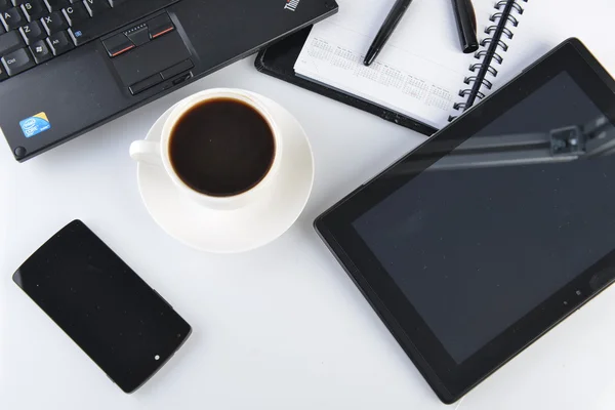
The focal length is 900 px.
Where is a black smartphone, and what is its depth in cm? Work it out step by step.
Location: (101, 304)
Edge pixels: (42, 247), (163, 364)
Apparent span = √((163 - 42)² + (364 - 247)²) = 168 px
Physical span ≈ 13.7 cm
Depth = focal length · physical span / apparent span = 900 · 13.7 / 168 = 73.4 cm
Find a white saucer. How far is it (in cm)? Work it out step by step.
Location: (235, 220)
Edge pixels: (155, 218), (313, 175)
Apparent span = √((313 - 155)² + (218 - 175)²) = 164 px
Physical span ≈ 13.3 cm
Depth = focal length · physical span / apparent span = 900 · 13.3 / 164 = 73.0 cm
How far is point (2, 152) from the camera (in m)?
0.767
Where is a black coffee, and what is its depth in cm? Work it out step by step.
Location: (221, 148)
Edge pixels: (169, 148), (275, 147)
Apparent span = √((275 - 169)² + (148 - 147)²) = 106 px
Physical span ≈ 8.1 cm
Depth = focal length · physical span / apparent span = 900 · 8.1 / 106 = 68.8 cm
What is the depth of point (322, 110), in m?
0.788
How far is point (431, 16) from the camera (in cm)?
79.3
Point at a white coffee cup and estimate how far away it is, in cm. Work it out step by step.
Location: (165, 160)
Edge pixels: (132, 142), (280, 163)
Apparent span = √((280 - 132)² + (163 - 142)²) = 149 px
Physical span ≈ 11.3 cm
Depth = focal length · physical span / apparent span = 900 · 11.3 / 149 = 68.3 cm
